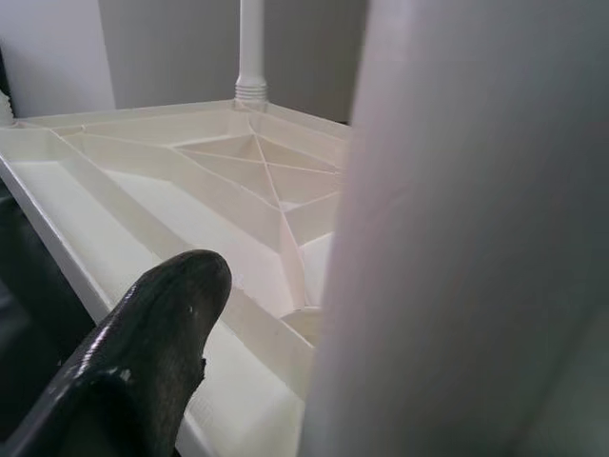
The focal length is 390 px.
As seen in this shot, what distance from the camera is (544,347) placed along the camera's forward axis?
0.073m

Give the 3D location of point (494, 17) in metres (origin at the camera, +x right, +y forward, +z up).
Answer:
(0.033, 0.066, 0.036)

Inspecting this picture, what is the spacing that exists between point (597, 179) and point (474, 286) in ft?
0.099

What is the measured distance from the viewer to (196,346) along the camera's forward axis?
0.280ft

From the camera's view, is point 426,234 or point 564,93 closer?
point 564,93

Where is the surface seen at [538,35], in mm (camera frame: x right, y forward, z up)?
(35, 57, 28)

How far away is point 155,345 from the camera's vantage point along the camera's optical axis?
0.062 metres

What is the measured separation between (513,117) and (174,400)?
81mm

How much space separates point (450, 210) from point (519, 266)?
0.048 feet

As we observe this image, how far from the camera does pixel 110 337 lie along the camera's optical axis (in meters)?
0.063

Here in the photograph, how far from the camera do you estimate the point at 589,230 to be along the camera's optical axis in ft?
0.179

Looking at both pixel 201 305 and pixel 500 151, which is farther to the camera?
pixel 201 305

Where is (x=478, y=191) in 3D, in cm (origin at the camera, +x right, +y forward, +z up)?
(2.8, 6.2, 0.5)

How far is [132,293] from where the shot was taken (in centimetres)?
7.3

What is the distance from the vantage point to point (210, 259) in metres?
0.098

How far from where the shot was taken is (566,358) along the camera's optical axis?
0.073 m

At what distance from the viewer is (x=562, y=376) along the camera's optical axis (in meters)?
0.073

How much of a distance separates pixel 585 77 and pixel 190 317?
0.257 ft

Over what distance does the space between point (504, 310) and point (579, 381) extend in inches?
0.71
